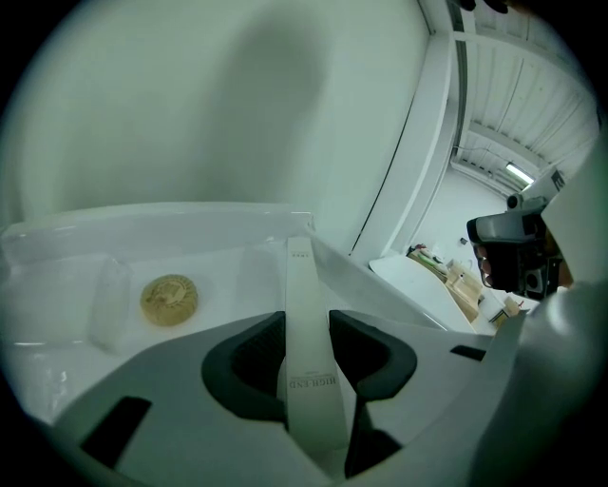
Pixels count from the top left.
### What's the depth to the spot at pixel (x=322, y=170) in cm? Leave out the unit.
44.5

### What distance separates the spot at pixel (x=375, y=201) from the camera in cm? Leave out the unit.
87.3

### In terms of distance from the camera, does the spot at pixel (x=240, y=161) exceed the spot at pixel (x=362, y=258)? (yes/no)
No.

### Given the spot at pixel (x=313, y=196) and the spot at pixel (x=230, y=155), return the one farther from the camera.
spot at pixel (x=313, y=196)

### Tell me the distance from the viewpoint to the spot at pixel (x=270, y=159). [cm] Leave out the unit.
31.9

### I need the actual distance from the spot at pixel (x=375, y=201) to the spot at pixel (x=313, y=196), not the on-screen one. [cm] Leave out the unit.
58.7

